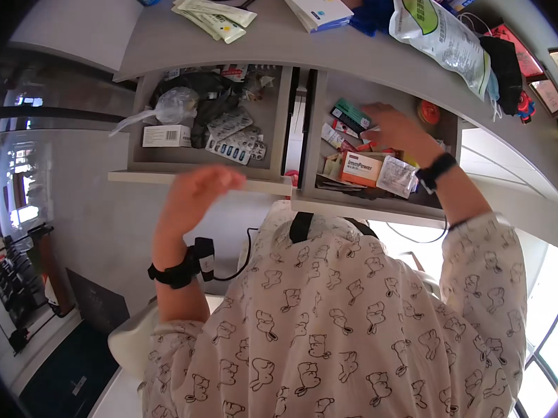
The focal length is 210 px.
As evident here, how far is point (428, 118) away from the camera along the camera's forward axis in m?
0.379

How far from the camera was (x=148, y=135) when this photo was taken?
1.241ft

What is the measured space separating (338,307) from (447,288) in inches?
6.87

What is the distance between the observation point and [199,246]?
0.978ft

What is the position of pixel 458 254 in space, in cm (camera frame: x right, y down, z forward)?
(25.9, 6.4, 22.3)

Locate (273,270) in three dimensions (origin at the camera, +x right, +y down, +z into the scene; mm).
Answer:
(-7, 76, 259)

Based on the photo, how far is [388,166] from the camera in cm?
38.5

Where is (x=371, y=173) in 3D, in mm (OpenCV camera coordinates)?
(185, -71, 397)

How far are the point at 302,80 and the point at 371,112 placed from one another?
18.2 cm

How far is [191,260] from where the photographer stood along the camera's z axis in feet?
0.939

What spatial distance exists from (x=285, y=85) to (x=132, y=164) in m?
0.342

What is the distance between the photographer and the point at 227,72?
0.380 meters

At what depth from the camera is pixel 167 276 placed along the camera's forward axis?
0.265 metres

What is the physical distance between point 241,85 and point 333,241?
14.16 inches

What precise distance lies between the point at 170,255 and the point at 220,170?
131 mm

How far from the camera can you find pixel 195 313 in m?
0.282

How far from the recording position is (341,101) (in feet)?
1.332
